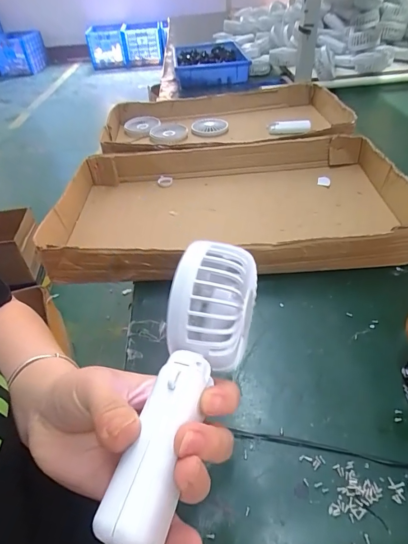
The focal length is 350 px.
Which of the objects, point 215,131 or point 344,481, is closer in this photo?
point 344,481

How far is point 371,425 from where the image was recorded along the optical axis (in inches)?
12.42

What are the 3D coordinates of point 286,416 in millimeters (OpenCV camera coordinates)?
(77, 134, 327)

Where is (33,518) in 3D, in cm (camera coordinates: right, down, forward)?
(-11.5, 16.7, 23.8)

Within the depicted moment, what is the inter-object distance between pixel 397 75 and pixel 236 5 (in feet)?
3.423

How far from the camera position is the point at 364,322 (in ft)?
1.305

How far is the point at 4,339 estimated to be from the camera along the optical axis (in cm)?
30.4

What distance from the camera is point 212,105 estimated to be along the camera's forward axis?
2.859 ft

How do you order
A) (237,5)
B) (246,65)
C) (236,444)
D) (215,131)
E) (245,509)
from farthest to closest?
(237,5), (246,65), (215,131), (236,444), (245,509)

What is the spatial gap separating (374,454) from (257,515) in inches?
4.42

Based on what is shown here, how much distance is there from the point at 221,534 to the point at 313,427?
0.116 meters

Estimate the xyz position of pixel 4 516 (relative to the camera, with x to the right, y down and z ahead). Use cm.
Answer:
(-12.2, 15.0, 21.7)

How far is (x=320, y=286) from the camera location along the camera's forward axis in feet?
1.462

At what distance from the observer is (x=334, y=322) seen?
15.71 inches

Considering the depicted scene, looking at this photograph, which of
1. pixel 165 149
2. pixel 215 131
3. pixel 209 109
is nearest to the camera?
pixel 165 149

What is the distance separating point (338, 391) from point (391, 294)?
15.4 cm

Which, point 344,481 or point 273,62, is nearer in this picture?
point 344,481

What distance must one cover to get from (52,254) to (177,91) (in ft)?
2.755

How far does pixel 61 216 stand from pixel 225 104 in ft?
1.788

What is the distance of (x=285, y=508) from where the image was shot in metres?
0.274

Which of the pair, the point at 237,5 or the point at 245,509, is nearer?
the point at 245,509

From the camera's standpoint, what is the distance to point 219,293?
26.0cm

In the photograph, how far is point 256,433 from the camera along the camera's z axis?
12.44 inches
